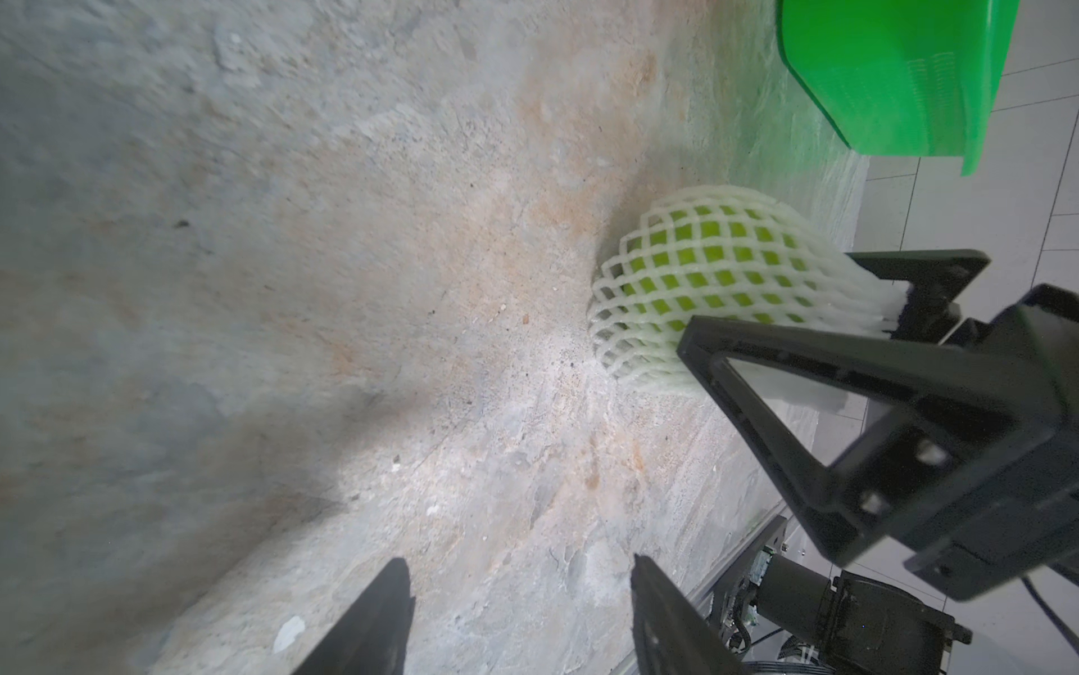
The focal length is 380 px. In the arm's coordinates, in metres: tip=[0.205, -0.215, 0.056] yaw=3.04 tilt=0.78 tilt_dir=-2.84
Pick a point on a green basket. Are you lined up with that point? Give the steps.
Green basket: at (897, 66)
Spot straight below the gripper: (438, 497)
Gap right in the image ≈ 0.273 m
Gap up in the image ≈ 0.181 m
Image right, in the arm's axes = (cos(yaw), sin(yaw)) = (cos(3.04), sin(3.04)) = (-0.995, 0.101)
Image up, in the arm's axes = (-sin(yaw), cos(yaw)) = (-0.101, -0.995)
Move = gap right × image right + gap up × image up = 0.273 × (-0.995, 0.101) + 0.181 × (-0.101, -0.995) = (-0.290, -0.153) m
New position = tip + move = (0.205, -0.215) + (-0.290, -0.153) = (-0.085, -0.368) m
Length of the move = √((-0.290)² + (-0.153)²) = 0.328 m
Lined up (within 0.02 m)? 0.328 ≥ 0.02, so no
